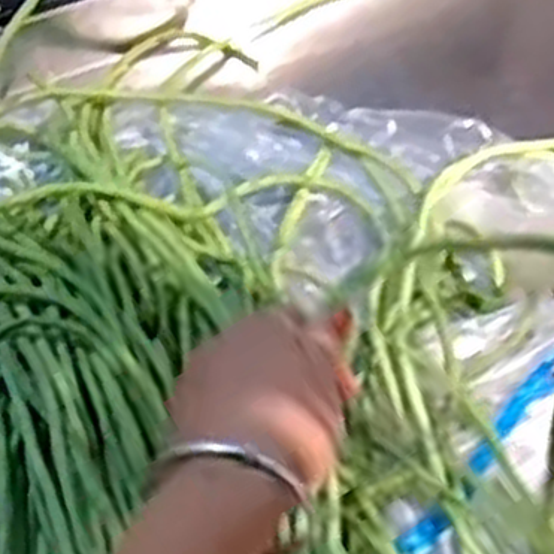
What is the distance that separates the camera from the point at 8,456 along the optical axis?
57.4 cm

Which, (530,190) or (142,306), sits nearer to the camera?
(142,306)

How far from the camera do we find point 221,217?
2.555 ft

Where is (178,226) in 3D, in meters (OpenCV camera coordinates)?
(-0.063, -0.032, 0.747)

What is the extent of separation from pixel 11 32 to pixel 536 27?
1.397 feet

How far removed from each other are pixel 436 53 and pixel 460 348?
1.040 feet

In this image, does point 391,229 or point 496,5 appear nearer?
point 391,229

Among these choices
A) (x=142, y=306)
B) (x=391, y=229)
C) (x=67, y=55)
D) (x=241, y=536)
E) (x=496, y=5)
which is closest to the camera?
(x=241, y=536)

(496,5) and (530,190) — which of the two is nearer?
(530,190)

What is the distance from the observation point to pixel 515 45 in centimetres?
97.4

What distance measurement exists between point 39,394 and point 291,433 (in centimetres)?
23.4

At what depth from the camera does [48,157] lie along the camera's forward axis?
78.9cm

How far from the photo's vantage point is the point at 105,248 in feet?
2.315

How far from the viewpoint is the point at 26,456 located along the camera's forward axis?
57.4 cm

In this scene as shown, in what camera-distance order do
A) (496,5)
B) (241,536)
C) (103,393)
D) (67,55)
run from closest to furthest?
(241,536) < (103,393) < (67,55) < (496,5)

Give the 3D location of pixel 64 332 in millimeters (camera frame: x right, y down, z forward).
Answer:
(-113, 29, 617)

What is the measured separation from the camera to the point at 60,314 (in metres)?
0.627

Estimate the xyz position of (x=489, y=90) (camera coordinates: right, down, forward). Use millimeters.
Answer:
(170, -150, 970)

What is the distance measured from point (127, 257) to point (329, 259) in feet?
0.469

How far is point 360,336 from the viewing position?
0.708 metres

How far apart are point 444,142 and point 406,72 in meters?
0.139

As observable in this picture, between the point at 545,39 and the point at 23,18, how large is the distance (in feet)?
1.398

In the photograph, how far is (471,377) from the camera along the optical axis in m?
0.704
